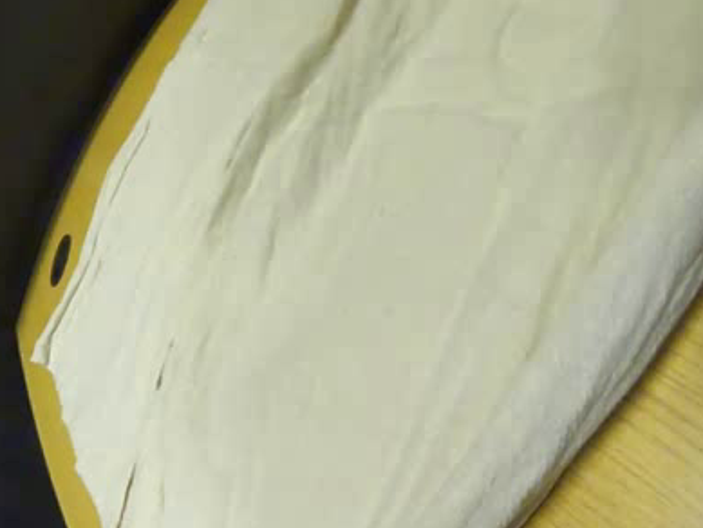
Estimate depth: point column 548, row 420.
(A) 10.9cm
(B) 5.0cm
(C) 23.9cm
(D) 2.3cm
A
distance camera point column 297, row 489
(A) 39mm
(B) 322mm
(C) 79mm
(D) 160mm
D
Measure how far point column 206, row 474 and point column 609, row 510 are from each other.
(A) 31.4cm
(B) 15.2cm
B
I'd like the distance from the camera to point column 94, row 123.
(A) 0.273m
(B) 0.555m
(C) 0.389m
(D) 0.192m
B
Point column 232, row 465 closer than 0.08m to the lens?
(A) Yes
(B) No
B
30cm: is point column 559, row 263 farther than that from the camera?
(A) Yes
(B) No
B
